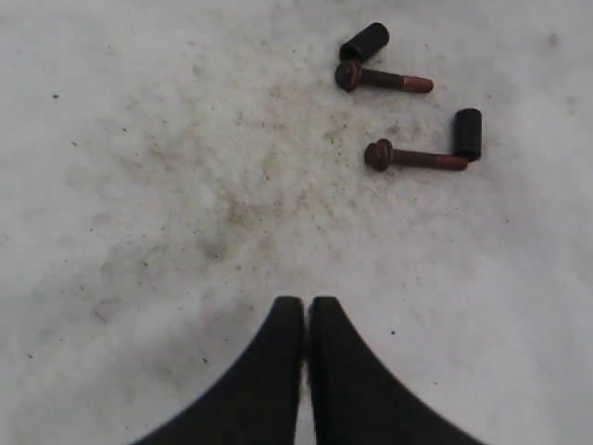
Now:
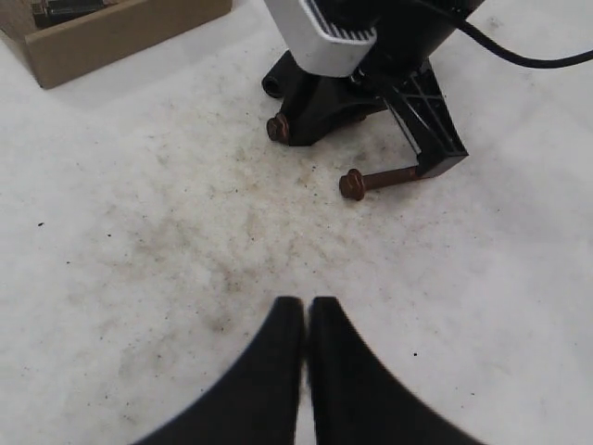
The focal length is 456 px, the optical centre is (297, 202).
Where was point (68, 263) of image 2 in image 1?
[74, 145]
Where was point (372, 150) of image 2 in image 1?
[405, 127]
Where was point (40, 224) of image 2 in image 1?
[55, 96]
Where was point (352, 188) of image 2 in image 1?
[379, 157]
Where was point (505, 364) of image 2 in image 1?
[474, 367]
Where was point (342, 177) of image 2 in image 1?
[370, 144]
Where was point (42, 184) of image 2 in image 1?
[66, 55]
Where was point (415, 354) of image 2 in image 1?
[393, 333]
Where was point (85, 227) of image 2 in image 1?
[101, 114]
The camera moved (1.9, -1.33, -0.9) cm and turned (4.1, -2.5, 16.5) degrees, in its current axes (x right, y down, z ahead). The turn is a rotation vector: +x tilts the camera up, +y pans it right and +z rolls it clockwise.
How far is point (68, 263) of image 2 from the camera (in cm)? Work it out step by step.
In image 1: (74, 145)
Lens distortion: small
With the camera's turn undone = (74, 145) rotated by (-4.1, 2.5, -16.5) degrees = (96, 240)
Shift in x = 96 - 68 = 28 px
Pixels from centre = 96 - 297 = -201 px
Depth = (focal length * move right - pixels from centre * move ahead) / shift = (456 * 1.9 - (-201) * (-0.9)) / 28 = (866.4 - 180.9) / 28 = 685.5 / 28 = 24.5 cm
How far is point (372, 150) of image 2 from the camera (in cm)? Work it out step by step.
In image 1: (405, 127)
Lens distortion: small
With the camera's turn undone = (405, 127) rotated by (-4.1, 2.5, -16.5) degrees = (403, 129)
Shift in x = 403 - 372 = 31 px
Pixels from centre = 403 - 297 = 106 px
Depth = (focal length * move right - pixels from centre * move ahead) / shift = (456 * 1.9 - 106 * (-0.9)) / 31 = (866.4 - (-95.4)) / 31 = 961.8 / 31 = 31.0 cm
